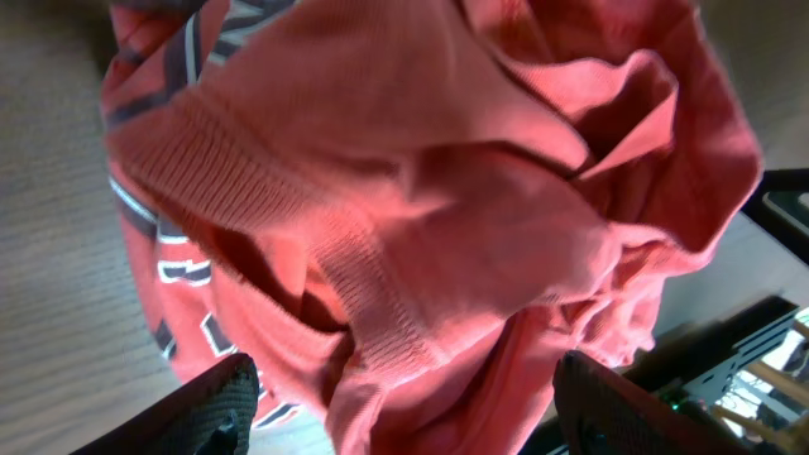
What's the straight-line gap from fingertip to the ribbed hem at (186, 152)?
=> 6.6 cm
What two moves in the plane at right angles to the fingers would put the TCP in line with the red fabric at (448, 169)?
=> 1.1 cm to the right; 3.9 cm up
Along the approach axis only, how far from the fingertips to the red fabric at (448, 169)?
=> 3.0 cm
